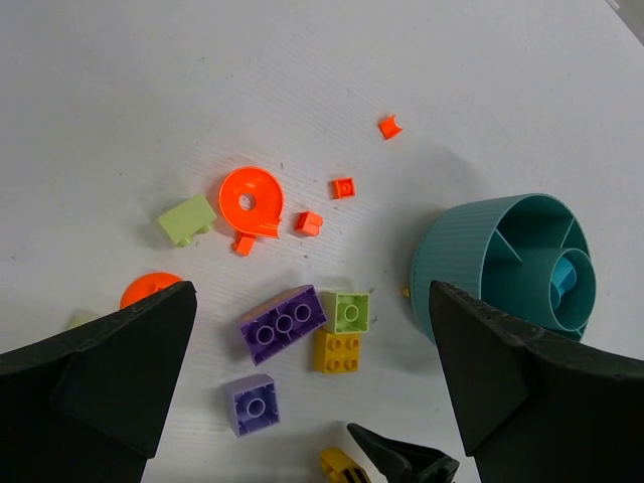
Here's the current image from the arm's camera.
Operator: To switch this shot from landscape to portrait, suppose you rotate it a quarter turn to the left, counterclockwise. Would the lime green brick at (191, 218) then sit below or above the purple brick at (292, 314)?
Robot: below
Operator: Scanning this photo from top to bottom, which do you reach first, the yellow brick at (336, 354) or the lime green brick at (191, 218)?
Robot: the lime green brick
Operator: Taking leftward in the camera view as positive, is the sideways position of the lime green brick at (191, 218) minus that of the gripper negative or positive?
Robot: positive
